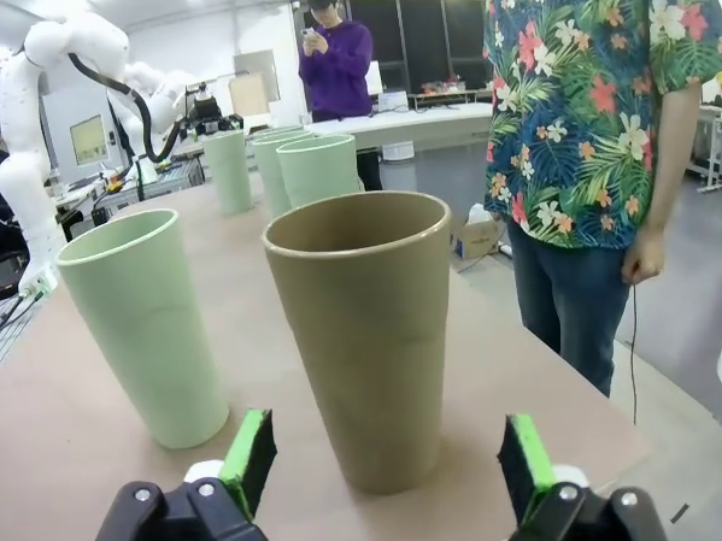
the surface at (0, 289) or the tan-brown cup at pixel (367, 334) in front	the tan-brown cup at pixel (367, 334)
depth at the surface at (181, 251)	25.8 centimetres
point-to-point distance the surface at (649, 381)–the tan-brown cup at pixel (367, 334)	173.9 centimetres
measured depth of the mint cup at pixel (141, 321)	23.5 centimetres
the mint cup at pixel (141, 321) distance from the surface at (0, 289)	267.1 centimetres
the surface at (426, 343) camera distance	18.9 centimetres
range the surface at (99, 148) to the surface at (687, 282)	424.5 centimetres
